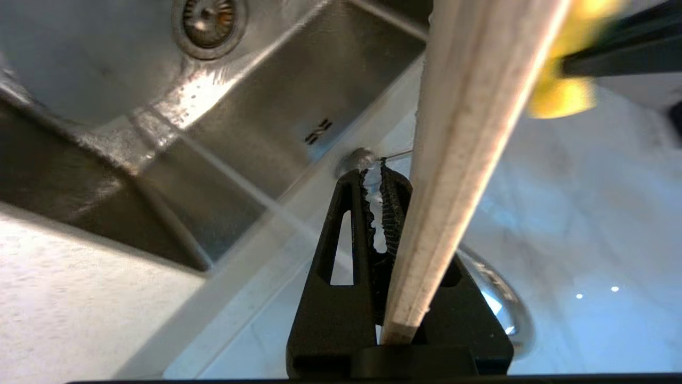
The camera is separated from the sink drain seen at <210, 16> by 43.4 centimetres.
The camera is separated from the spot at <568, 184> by 53.9 centimetres.
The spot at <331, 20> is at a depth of 56.5 centimetres.
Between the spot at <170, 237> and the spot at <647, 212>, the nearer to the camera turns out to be the spot at <170, 237>.
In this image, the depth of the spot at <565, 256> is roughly 49.6 centimetres.
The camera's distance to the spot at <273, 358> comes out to 48.3 centimetres.
